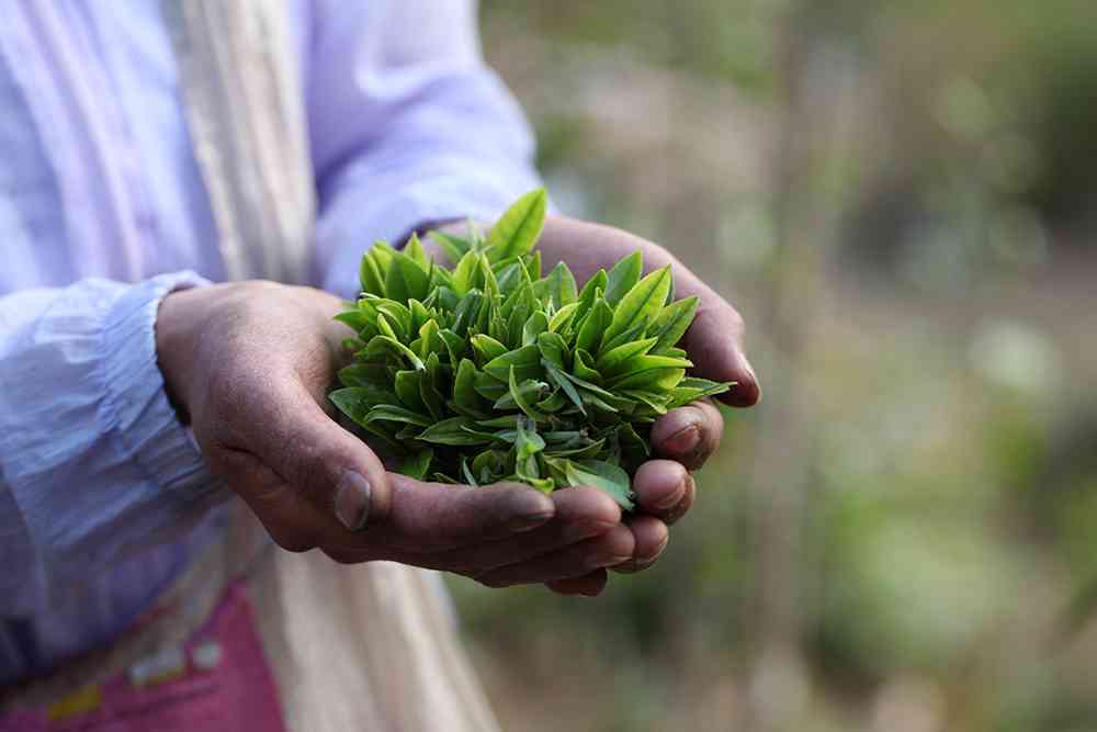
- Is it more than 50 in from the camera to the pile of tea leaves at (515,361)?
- no
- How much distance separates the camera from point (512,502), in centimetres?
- 46.5 cm
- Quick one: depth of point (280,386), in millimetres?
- 491 mm
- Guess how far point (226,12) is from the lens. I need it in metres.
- 0.624 m
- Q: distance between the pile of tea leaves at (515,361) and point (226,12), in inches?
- 7.8 in
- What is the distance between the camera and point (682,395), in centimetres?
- 52.6 cm
